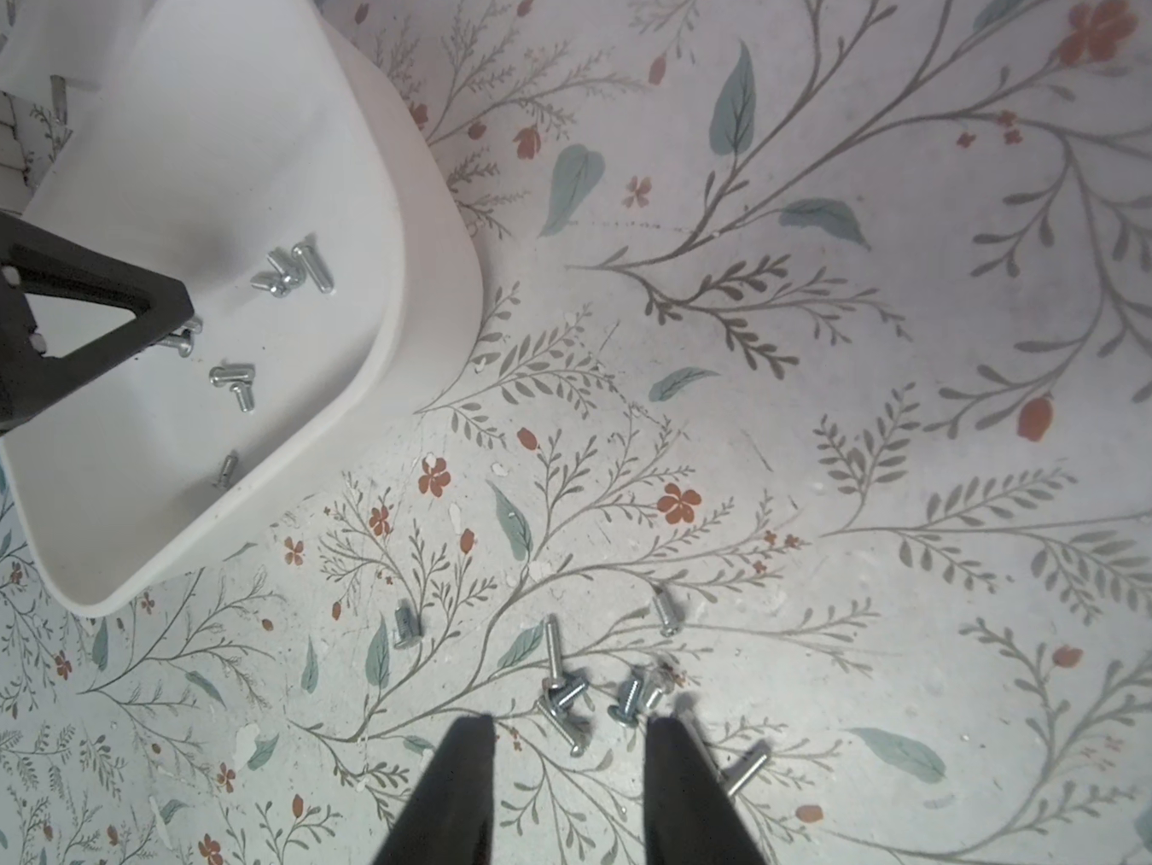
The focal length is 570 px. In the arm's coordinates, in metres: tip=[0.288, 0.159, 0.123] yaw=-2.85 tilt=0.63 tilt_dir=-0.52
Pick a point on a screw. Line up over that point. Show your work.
Screw: at (575, 737)
Where the gripper would land: (714, 579)
Gap right in the picture ≈ -0.049 m
Gap up in the picture ≈ -0.059 m
Picture right, in the arm's axes = (cos(yaw), sin(yaw)) = (cos(-2.85), sin(-2.85)) = (-0.958, -0.287)
Picture up, in the arm's axes = (-sin(yaw), cos(yaw)) = (0.287, -0.958)
Move = gap right × picture right + gap up × picture up = -0.049 × (-0.958, -0.287) + (-0.059) × (0.287, -0.958) = (0.030, 0.071) m
New position = tip + move = (0.288, 0.159) + (0.030, 0.071) = (0.318, 0.230) m
Distance to move = √(0.030² + 0.071²) = 0.077 m
Lined up to begin with (within 0.02 m)? 0.077 ≥ 0.02, so no
